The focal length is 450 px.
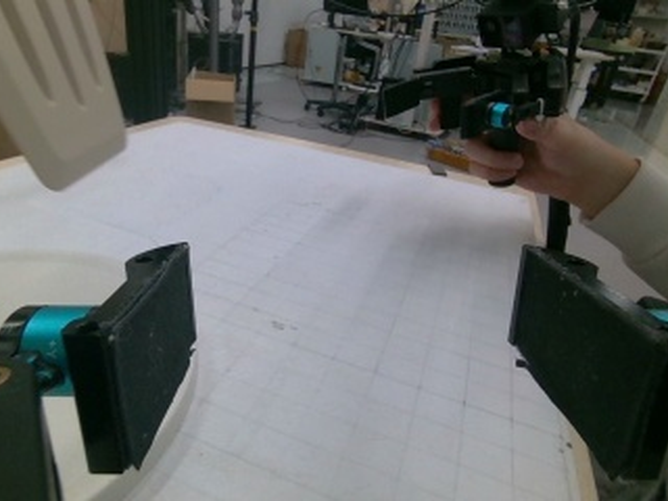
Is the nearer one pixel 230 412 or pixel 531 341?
pixel 531 341

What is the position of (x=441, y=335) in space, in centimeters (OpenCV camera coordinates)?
(6.7, 5.3, 28.9)

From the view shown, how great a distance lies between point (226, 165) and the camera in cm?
51.8

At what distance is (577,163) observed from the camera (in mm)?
393

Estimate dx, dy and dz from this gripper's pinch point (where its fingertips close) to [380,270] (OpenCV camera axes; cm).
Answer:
(3.2, 0.8, 23.7)

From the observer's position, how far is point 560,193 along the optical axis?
0.416 meters

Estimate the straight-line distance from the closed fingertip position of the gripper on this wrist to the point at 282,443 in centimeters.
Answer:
12.0

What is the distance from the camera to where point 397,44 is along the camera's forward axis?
374.9cm

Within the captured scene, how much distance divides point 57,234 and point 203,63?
370.7cm

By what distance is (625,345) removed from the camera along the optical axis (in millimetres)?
74

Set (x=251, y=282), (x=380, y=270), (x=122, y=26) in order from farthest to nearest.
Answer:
(x=122, y=26) → (x=380, y=270) → (x=251, y=282)

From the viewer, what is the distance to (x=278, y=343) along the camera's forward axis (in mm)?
259

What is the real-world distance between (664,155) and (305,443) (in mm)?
4755

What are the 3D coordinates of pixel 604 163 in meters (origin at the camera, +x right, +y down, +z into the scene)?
(0.226, -0.073, 0.391)

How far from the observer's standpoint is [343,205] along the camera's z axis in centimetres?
45.8

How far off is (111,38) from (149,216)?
330.7cm

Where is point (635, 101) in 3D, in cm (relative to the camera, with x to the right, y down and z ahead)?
(356.9, -177.3, 554.0)

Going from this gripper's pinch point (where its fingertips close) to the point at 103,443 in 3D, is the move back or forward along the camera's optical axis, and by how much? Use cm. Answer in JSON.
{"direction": "back", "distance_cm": 4.7}

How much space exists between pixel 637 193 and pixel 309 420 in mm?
341

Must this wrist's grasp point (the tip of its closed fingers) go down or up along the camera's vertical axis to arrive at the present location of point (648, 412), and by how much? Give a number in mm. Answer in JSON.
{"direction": "down", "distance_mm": 17}

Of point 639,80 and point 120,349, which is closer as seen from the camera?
point 120,349

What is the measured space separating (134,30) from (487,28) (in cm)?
127.1

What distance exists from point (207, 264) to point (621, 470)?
0.287 meters

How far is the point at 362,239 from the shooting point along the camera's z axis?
1.299 feet

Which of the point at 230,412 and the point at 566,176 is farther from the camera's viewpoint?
the point at 566,176

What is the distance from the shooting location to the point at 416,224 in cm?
44.0

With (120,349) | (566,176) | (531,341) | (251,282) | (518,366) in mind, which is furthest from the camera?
(566,176)
